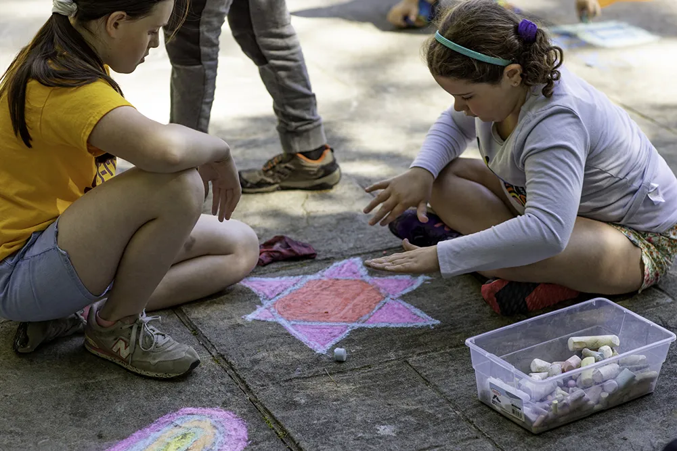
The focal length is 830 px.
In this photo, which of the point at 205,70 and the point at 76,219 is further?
the point at 205,70

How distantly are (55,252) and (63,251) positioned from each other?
0.08 feet

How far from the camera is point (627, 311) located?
92.2 inches

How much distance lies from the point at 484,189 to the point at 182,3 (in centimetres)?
122

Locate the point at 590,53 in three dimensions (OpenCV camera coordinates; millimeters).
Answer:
(1523, -1036, 5023)

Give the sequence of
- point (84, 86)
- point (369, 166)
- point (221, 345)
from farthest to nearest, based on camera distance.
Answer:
point (369, 166), point (221, 345), point (84, 86)

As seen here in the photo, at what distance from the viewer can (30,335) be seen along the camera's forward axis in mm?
2287

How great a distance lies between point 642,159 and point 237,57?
116 inches

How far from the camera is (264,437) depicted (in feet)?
6.57

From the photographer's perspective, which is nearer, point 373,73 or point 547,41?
point 547,41

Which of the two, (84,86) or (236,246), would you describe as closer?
(84,86)

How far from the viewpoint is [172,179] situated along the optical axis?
208 cm

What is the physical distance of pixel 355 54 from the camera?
511cm

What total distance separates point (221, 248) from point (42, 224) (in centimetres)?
63

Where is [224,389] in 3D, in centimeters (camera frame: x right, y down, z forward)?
(-30, 43, 219)

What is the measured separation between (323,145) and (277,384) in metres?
1.46

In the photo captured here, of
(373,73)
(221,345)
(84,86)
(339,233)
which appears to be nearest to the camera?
(84,86)

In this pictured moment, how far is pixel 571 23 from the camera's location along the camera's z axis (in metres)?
5.63

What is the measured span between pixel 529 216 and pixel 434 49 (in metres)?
0.53

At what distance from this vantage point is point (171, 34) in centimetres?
274

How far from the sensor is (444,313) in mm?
2594

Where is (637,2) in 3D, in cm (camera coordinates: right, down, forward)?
(213, -159, 594)

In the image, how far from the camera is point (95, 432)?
6.62 ft
